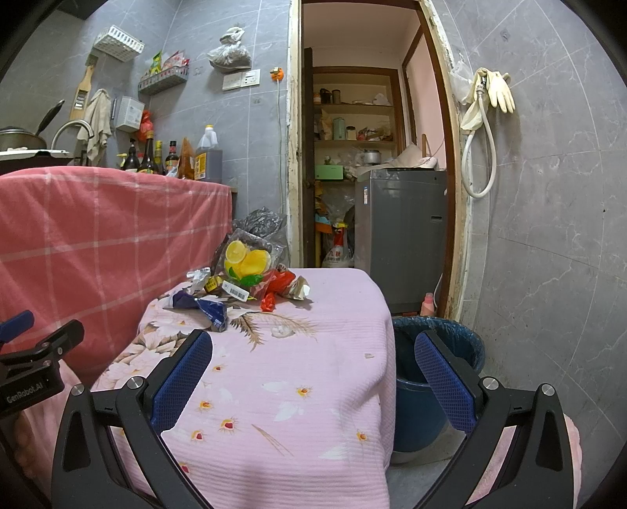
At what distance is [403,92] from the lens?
1.699 metres

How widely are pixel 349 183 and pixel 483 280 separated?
1.419 meters

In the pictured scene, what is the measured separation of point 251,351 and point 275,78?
3.276ft

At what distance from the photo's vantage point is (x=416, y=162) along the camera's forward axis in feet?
5.008

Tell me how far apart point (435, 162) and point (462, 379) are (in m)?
1.660

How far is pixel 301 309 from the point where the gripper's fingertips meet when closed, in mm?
254

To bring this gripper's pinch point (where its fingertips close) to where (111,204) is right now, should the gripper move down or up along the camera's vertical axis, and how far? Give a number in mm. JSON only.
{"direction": "up", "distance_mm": 132}

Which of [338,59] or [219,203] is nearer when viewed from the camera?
[219,203]

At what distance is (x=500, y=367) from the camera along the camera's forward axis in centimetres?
64.5

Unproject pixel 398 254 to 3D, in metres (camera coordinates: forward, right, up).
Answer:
(1.264, 0.482, 0.036)

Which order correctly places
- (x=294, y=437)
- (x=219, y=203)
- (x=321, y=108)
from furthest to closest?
(x=321, y=108) > (x=219, y=203) > (x=294, y=437)

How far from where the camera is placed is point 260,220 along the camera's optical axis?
1.463 feet

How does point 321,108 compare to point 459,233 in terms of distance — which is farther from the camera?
point 321,108

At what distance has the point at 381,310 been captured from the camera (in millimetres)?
368

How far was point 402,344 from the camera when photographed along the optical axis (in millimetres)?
563

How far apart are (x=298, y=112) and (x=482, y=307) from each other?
113.2 cm

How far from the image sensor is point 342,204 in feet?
6.624

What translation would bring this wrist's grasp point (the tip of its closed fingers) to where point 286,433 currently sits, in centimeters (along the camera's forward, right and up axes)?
(2.9, -2.1, -10.4)

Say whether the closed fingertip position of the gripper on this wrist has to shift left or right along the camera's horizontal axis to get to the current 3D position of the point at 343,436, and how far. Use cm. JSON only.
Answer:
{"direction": "right", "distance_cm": 2.6}

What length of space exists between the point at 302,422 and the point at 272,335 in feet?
0.509

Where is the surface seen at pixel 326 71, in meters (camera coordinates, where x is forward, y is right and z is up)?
(1.772, 0.150, 1.802)

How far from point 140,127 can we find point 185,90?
27.4 cm

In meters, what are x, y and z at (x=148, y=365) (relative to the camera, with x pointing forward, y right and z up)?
(0.221, -0.195, -0.125)

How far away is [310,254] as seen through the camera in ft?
5.742

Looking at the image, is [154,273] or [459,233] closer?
[154,273]

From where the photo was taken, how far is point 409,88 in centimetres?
160.4

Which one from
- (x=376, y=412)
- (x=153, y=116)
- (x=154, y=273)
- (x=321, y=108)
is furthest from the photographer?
(x=321, y=108)
